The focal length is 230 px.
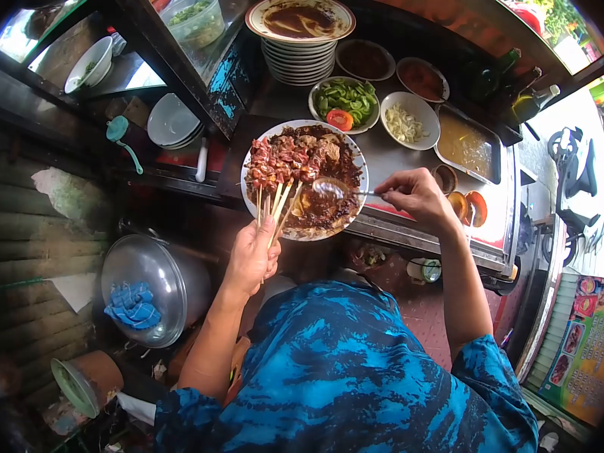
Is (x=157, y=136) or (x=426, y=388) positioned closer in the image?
(x=426, y=388)

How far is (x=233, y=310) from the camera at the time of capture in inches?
12.13

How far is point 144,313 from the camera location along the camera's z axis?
1.542 ft

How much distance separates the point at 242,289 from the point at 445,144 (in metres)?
0.56

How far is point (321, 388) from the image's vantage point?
0.19m

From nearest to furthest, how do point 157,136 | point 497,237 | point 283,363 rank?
point 283,363 < point 157,136 < point 497,237

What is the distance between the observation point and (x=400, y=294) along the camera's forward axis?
129.4 centimetres

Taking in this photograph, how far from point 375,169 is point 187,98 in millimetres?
441

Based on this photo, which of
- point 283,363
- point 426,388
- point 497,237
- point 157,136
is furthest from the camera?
point 497,237

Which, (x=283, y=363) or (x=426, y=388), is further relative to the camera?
(x=283, y=363)

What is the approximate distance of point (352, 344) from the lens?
0.26 meters

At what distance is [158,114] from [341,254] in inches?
40.53

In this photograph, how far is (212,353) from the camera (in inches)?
11.39

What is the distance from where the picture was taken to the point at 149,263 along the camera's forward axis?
552mm

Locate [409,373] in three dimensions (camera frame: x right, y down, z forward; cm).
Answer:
(11.7, 15.7, 19.3)

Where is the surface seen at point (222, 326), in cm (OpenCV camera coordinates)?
(-11.4, 14.3, 29.9)

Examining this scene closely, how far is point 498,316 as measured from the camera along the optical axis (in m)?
1.25

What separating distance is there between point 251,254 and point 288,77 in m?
0.40

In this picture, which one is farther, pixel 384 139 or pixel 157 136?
pixel 384 139

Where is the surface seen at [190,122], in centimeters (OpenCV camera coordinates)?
(-27.8, -26.3, 49.0)

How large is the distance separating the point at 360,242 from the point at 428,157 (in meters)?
0.67

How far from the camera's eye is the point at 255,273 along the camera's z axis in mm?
313

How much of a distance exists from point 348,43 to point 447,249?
0.55 m
